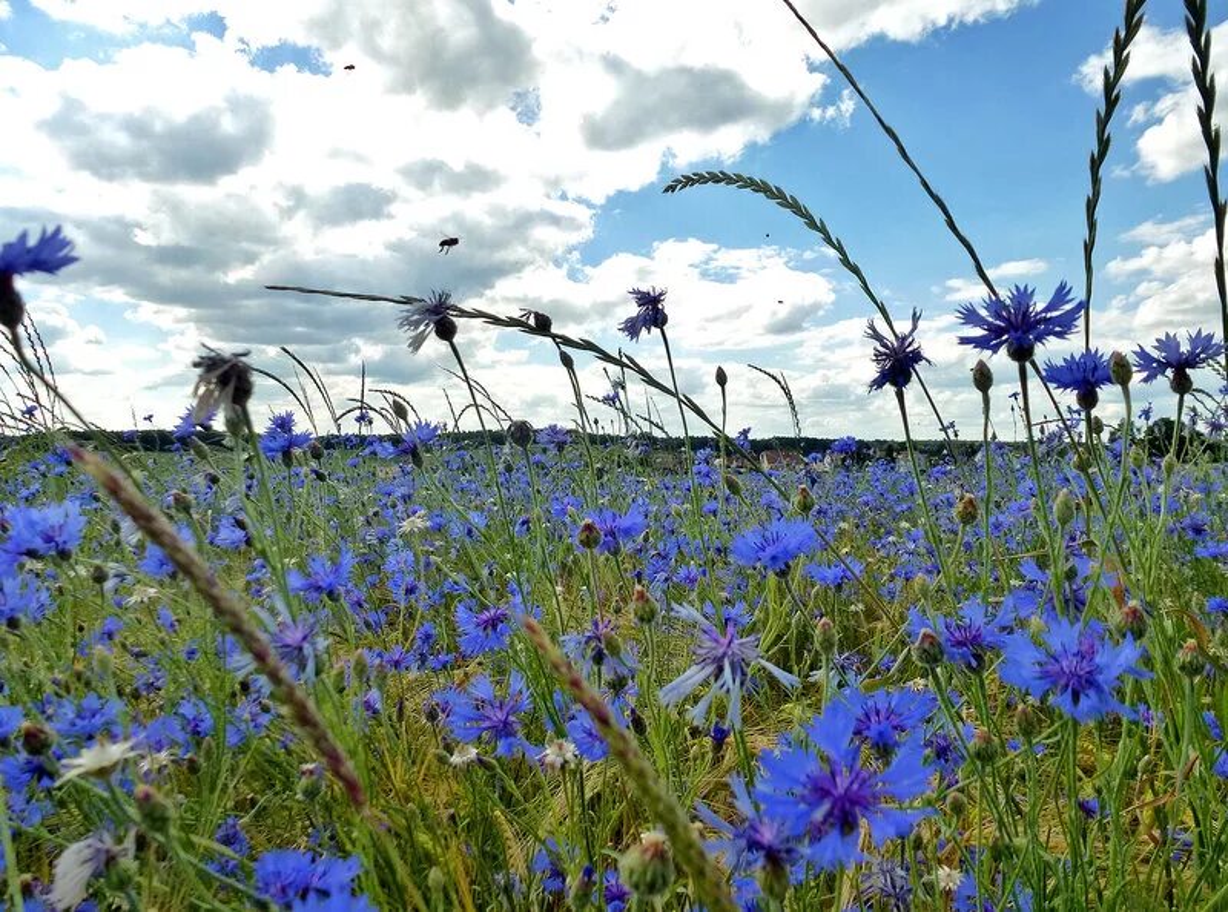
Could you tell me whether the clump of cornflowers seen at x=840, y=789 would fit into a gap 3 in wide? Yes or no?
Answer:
Yes.
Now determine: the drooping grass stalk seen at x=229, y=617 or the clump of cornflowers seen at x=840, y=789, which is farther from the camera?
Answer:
The clump of cornflowers.
